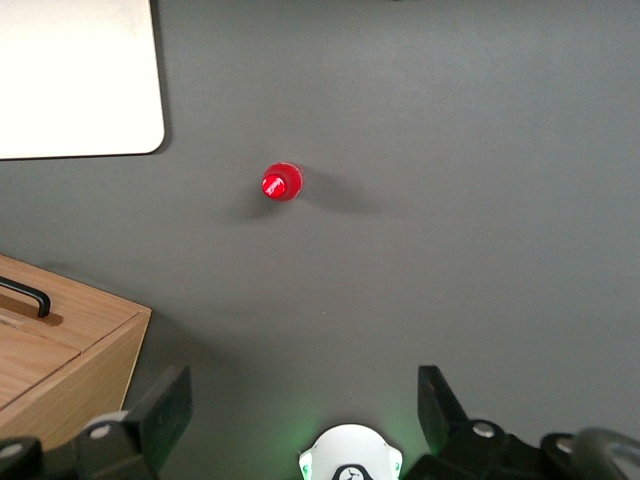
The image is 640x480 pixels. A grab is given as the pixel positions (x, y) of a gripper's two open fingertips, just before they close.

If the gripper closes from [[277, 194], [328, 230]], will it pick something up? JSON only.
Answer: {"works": false, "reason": "finger_hits_object"}

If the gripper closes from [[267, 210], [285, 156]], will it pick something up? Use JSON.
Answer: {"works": true}

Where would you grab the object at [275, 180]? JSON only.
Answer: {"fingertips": [[272, 164], [291, 203]]}

